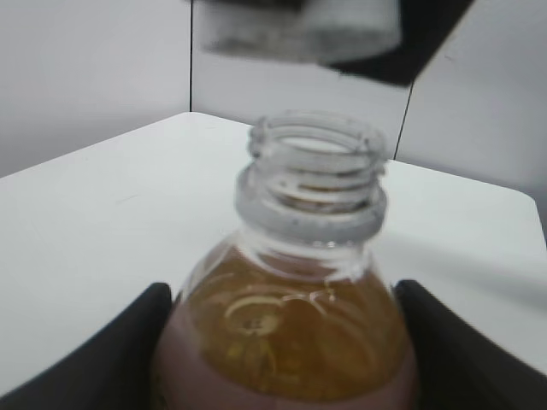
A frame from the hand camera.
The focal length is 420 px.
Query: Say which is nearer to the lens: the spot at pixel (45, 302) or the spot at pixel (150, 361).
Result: The spot at pixel (150, 361)
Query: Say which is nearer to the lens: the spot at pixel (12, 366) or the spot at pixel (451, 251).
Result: The spot at pixel (12, 366)
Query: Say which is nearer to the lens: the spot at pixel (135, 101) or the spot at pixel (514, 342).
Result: The spot at pixel (514, 342)
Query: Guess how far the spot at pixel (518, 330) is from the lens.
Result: 31.6 cm
